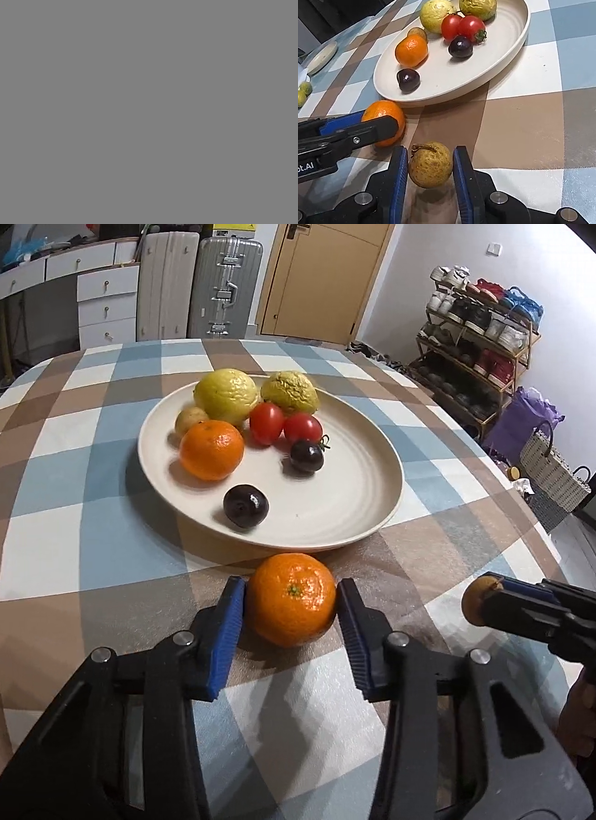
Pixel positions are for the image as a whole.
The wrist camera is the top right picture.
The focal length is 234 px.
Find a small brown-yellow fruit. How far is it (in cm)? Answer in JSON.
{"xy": [430, 164], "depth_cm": 11.6}
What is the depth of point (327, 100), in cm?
39.0
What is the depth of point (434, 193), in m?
0.161
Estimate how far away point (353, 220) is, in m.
0.066
